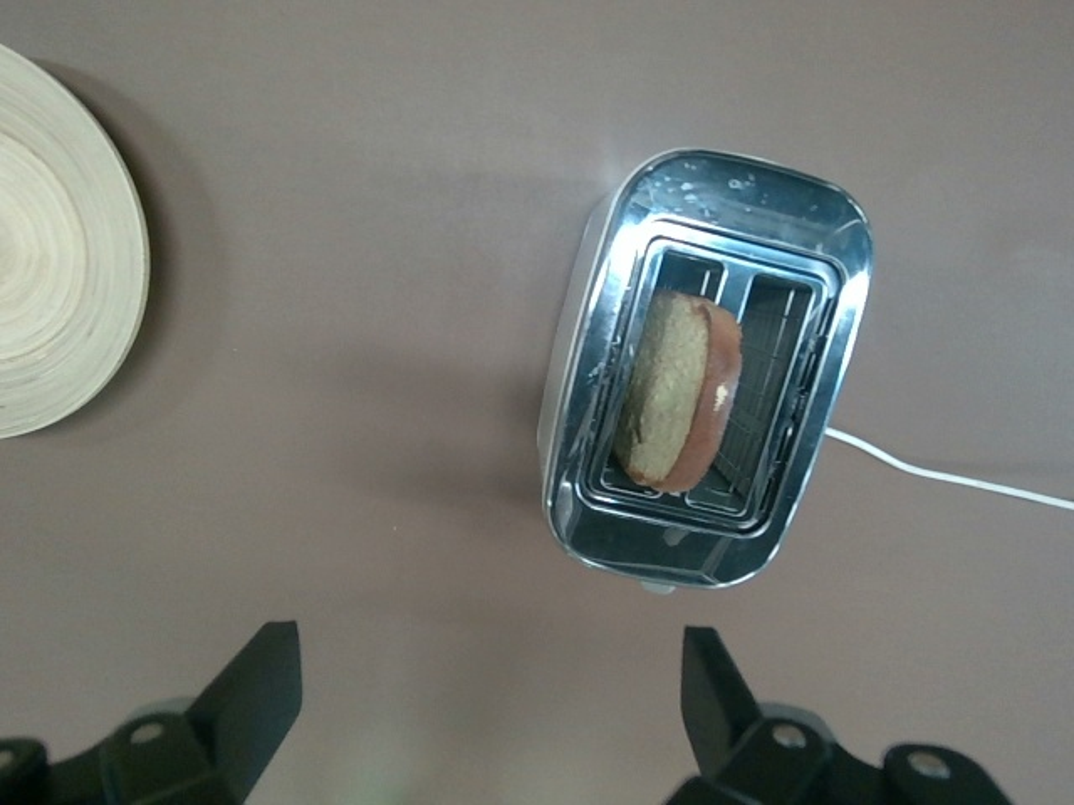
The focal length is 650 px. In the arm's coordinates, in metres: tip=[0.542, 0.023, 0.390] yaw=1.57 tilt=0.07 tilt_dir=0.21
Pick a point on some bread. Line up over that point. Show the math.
Bread: at (675, 389)
Going straight down, the gripper lands at: (516, 391)
Gap right in the picture ≈ 0.086 m
Gap up in the picture ≈ 0.034 m
Picture right, in the arm's axes = (cos(yaw), sin(yaw)) = (cos(1.57), sin(1.57)) = (0.001, 1.000)
Picture up, in the arm's axes = (-sin(yaw), cos(yaw)) = (-1.000, 0.001)
Move = gap right · picture right + gap up · picture up = 0.086 · (0.001, 1.000) + 0.034 · (-1.000, 0.001) = (-0.034, 0.086) m
Goal = tip + move = (0.542, 0.023) + (-0.034, 0.086) = (0.508, 0.109) m
Length of the move = √((-0.034)² + 0.086²) = 0.092 m
Lined up to begin with (within 0.02 m)? 0.092 ≥ 0.02, so no
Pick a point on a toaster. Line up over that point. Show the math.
Toaster: at (677, 534)
Going straight down, the gripper lands at: (516, 391)
Gap right in the picture ≈ 0.096 m
Gap up in the picture ≈ -0.057 m
Picture right, in the arm's axes = (cos(yaw), sin(yaw)) = (cos(1.57), sin(1.57)) = (0.001, 1.000)
Picture up, in the arm's axes = (-sin(yaw), cos(yaw)) = (-1.000, 0.001)
Move = gap right · picture right + gap up · picture up = 0.096 · (0.001, 1.000) + (-0.057) · (-1.000, 0.001) = (0.057, 0.096) m
Goal = tip + move = (0.542, 0.023) + (0.057, 0.096) = (0.599, 0.119) m
Length of the move = √(0.057² + 0.096²) = 0.112 m
Lined up to begin with (within 0.02 m)? 0.112 ≥ 0.02, so no
